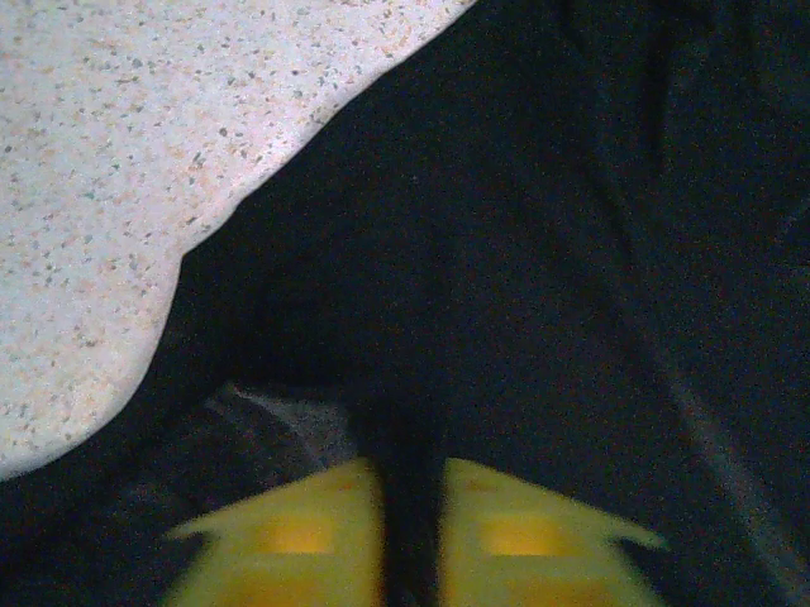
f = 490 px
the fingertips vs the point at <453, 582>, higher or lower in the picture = Higher.
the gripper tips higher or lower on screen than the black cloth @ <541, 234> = Lower.
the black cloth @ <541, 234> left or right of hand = Right.
